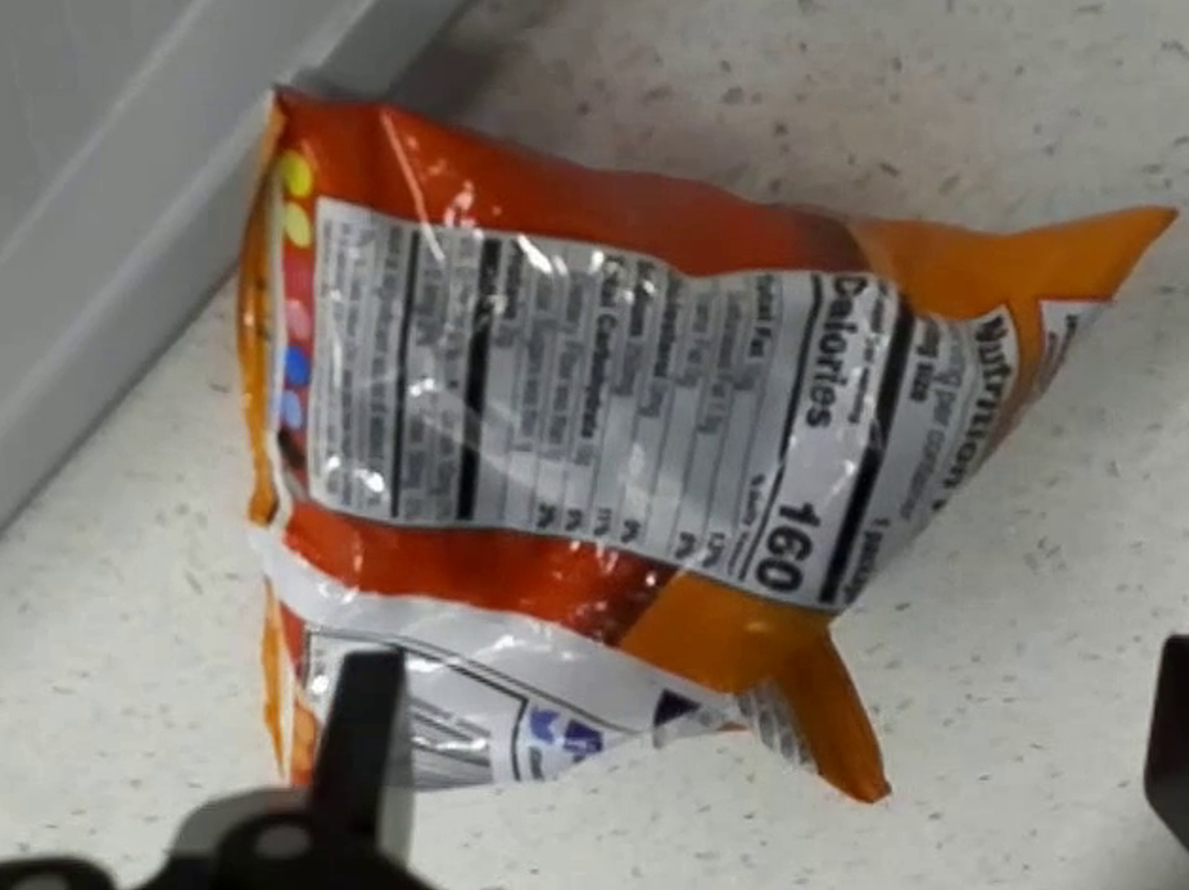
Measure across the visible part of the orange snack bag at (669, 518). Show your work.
Actual size ≈ 7.2 cm
Opposite edges: (640, 741), (714, 187)
Size in the image = √((714 − 640)² + (741 − 187)²) = 559 px
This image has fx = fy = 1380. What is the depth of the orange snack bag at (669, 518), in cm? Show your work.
Depth = focal length × actual size ÷ size in the image = 1380 × 7.2 ÷ 559 = 17.8 cm
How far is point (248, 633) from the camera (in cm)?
24.8
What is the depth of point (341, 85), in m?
0.164
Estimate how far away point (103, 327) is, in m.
0.181
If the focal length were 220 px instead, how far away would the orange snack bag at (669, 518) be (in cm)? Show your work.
Depth = focal length × actual size ÷ size in the image = 220 × 7.2 ÷ 559 = 2.8 cm
